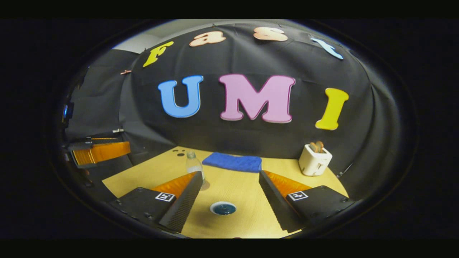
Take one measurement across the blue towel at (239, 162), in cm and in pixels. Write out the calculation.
Real size ≈ 35.7 cm
Edges: (204, 159), (261, 165)
Size in pixels = √((261 - 204)² + (165 - 159)²) = 57 px
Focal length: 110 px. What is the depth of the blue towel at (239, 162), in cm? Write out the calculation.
Distance = focal length × real size / size in pixels = 110 × 35.7 / 57 = 68.9 cm
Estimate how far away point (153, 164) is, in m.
0.559
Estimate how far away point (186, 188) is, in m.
0.093
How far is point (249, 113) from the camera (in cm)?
51.3
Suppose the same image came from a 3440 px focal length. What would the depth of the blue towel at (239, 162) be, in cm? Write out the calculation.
Distance = focal length × real size / size in pixels = 3440 × 35.7 / 57 = 2154.5 cm
